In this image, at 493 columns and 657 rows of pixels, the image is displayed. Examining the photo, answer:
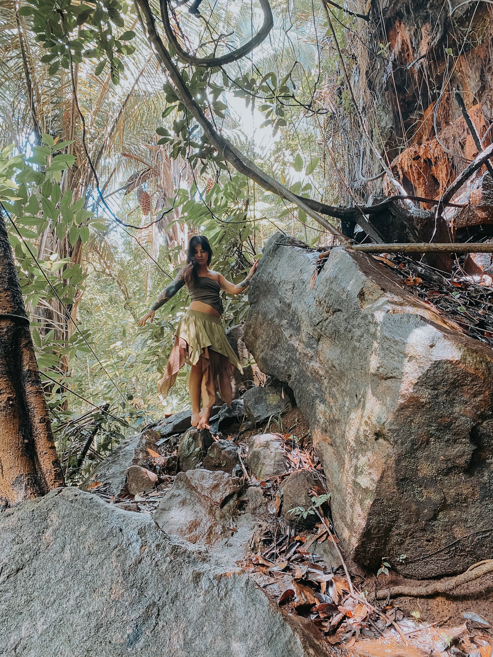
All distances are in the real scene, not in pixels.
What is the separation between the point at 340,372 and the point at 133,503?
1742 millimetres

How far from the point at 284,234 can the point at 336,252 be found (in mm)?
1052

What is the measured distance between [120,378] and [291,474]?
348 cm

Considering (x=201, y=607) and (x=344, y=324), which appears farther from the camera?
(x=344, y=324)

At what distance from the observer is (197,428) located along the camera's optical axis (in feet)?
11.8

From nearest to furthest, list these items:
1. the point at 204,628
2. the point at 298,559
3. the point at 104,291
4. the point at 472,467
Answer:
the point at 204,628 < the point at 472,467 < the point at 298,559 < the point at 104,291

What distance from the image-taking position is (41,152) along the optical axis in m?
2.59

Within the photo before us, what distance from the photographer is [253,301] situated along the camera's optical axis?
3857 millimetres

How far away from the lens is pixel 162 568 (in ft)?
4.91

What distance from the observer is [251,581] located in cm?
160

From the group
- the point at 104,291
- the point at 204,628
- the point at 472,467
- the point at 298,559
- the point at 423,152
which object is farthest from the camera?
the point at 104,291

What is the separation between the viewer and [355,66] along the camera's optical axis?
179 inches

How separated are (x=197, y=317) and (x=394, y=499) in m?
2.41

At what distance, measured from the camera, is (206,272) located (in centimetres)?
404

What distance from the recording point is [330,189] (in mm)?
4730

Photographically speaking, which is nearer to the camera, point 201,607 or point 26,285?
point 201,607

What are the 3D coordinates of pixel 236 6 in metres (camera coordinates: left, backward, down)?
(0.19, -8.27, -6.46)

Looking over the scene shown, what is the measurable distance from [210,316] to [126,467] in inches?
60.0

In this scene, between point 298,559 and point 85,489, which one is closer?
point 298,559

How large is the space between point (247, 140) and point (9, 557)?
4.83m

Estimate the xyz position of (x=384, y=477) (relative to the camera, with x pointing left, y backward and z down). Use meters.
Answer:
(-0.67, -2.00, 0.72)

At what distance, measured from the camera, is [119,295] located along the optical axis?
10438 millimetres

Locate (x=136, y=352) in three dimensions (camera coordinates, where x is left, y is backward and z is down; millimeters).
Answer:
(1430, -5379, 312)
